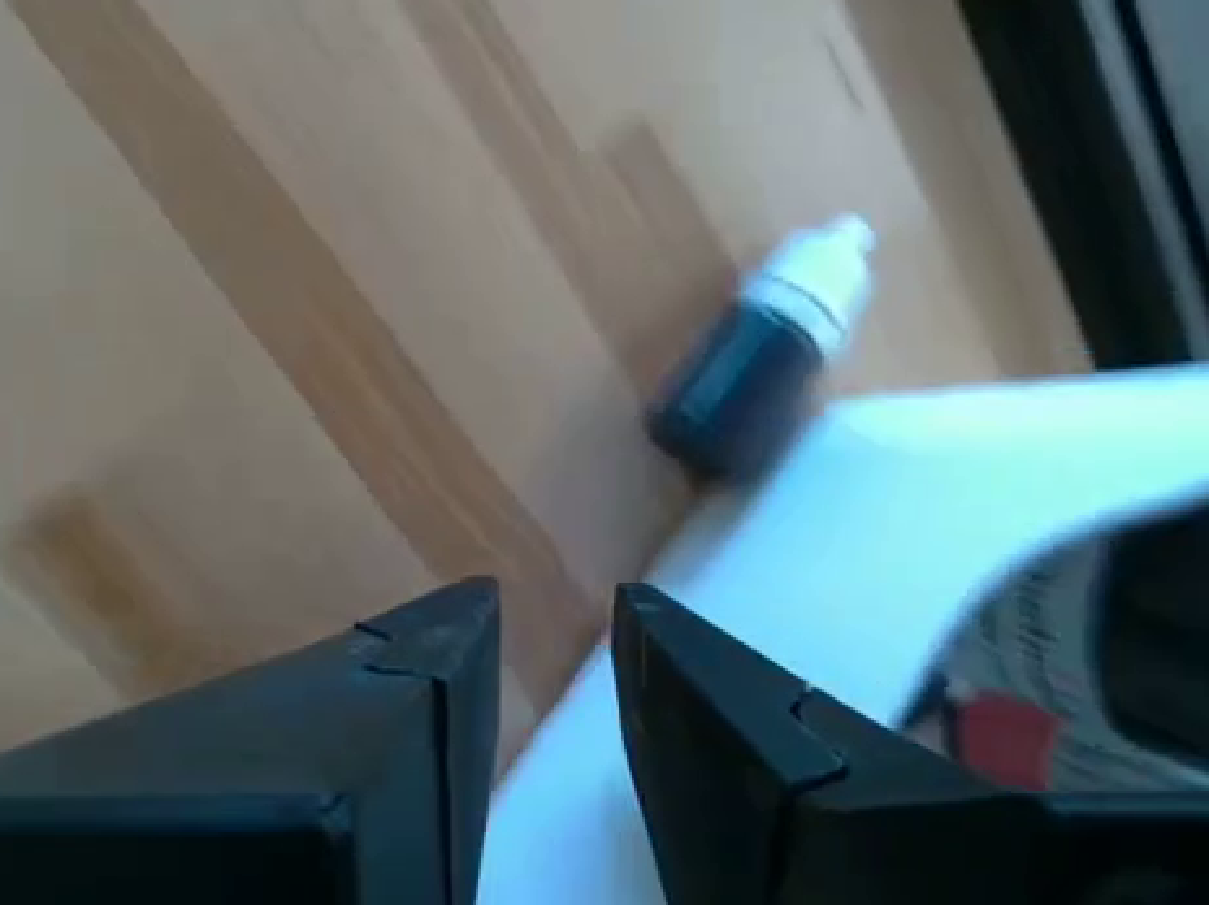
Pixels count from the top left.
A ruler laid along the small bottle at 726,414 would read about 2 inches.
